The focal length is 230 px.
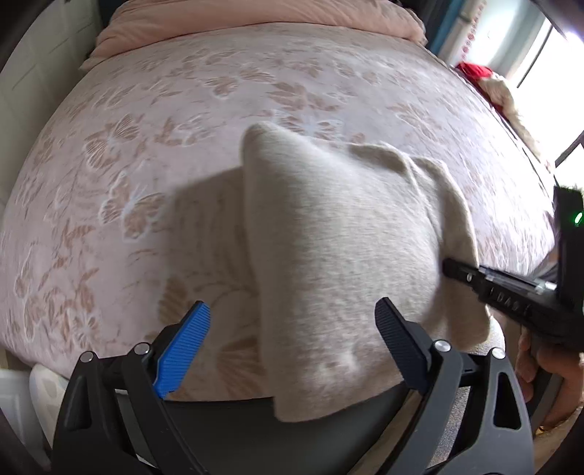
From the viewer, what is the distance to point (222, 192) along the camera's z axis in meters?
0.25

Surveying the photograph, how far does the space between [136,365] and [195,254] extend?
16.6 centimetres

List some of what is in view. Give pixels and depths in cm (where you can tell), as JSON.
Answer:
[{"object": "peach pillow", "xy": [255, 18]}, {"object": "cream knit garment", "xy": [339, 240], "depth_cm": 15.2}]

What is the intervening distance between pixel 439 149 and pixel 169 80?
583mm

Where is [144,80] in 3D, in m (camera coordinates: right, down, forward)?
(-0.355, -0.380, 0.354)

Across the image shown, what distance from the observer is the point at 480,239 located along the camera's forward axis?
10.32 inches

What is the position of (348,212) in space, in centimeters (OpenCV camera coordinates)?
(4.3, -1.9, 16.2)

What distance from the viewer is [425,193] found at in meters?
0.20

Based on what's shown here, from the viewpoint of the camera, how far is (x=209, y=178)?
252 millimetres

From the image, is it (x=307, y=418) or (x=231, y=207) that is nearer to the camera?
(x=307, y=418)

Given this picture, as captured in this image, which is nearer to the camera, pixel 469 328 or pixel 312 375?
pixel 312 375

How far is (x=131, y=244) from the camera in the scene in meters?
0.21

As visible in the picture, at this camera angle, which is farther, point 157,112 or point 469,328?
point 157,112

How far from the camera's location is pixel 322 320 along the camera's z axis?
132 mm

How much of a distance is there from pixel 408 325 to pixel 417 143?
1.213ft

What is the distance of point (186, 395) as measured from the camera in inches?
6.60

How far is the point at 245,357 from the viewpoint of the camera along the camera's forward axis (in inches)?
7.21

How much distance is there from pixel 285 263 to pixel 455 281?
0.552ft
